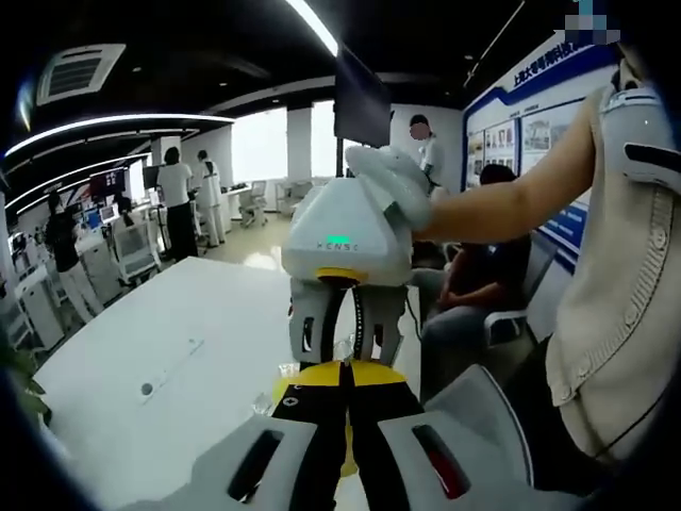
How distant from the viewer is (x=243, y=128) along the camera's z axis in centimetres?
461.8

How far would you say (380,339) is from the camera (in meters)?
0.16

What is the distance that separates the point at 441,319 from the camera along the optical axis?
95.7 centimetres

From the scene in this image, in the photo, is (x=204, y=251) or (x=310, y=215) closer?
(x=310, y=215)

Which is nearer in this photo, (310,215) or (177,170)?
(310,215)

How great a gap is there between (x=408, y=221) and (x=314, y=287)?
0.256 ft

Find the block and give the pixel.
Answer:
(343, 349)

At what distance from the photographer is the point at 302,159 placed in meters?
4.66

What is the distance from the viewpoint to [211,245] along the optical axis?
10.880ft

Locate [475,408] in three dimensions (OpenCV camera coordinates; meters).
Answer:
(0.203, 0.238, 0.248)

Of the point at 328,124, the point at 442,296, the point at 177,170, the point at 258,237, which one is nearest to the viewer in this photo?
the point at 442,296

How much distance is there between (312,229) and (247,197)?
4916 mm

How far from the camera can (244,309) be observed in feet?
2.22

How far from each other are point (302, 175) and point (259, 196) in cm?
108.8

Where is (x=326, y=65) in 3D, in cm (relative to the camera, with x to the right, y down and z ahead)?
(-31.1, -313.0, 271.0)

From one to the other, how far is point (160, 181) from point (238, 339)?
2531mm

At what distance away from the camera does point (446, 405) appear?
0.990 feet

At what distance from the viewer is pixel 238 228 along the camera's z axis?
4.31 m
